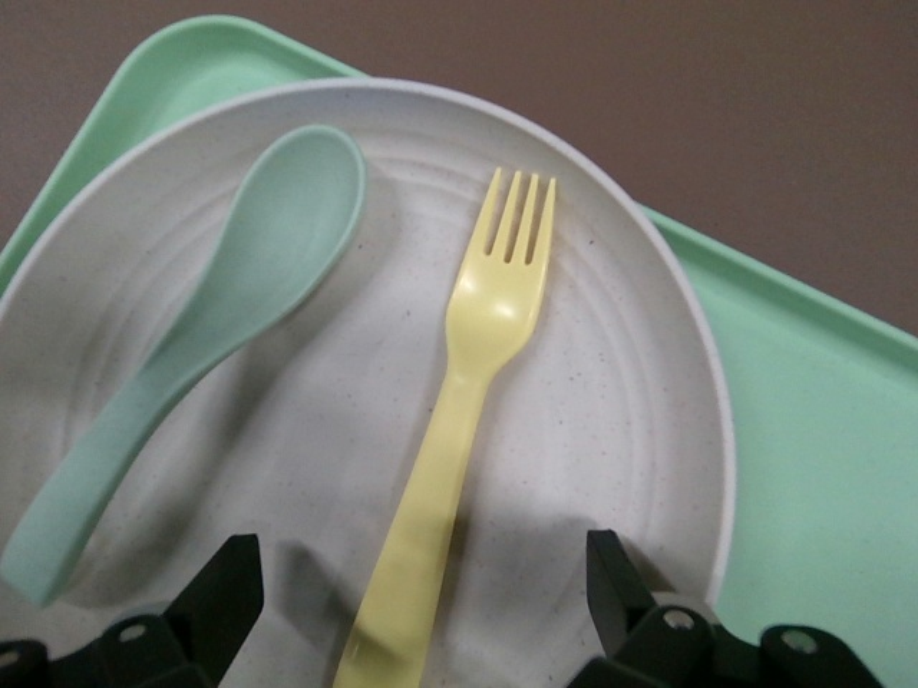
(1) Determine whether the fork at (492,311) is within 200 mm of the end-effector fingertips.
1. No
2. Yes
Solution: 2
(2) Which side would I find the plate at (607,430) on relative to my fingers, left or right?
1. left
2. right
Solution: 2
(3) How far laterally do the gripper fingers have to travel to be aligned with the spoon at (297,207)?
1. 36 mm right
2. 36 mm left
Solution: 2
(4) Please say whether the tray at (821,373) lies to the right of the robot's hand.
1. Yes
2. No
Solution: 1
